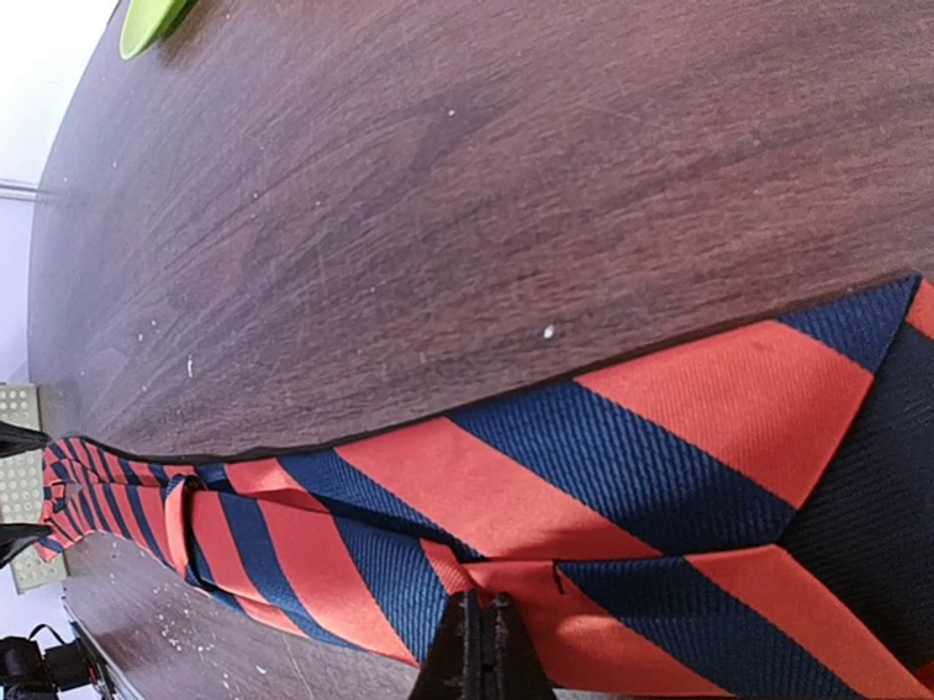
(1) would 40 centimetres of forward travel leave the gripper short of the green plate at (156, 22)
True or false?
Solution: false
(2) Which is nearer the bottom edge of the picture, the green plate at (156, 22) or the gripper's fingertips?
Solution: The gripper's fingertips are nearer the bottom of the picture than the green plate at (156, 22).
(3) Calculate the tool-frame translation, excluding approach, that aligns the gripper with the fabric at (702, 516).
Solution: 3.5 centimetres to the right and 3.3 centimetres up should do it.
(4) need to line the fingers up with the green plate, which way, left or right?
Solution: Left.
